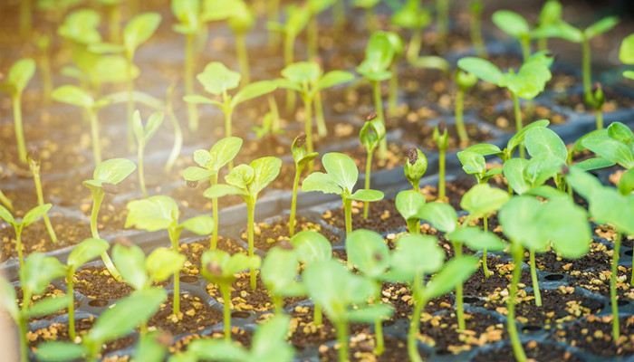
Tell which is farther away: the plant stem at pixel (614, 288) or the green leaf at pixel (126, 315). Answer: The plant stem
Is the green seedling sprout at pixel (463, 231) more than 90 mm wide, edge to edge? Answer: No
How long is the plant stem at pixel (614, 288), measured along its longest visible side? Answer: 48 mm
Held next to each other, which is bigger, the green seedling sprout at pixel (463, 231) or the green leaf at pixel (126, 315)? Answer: The green seedling sprout
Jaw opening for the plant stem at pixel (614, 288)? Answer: 3 mm
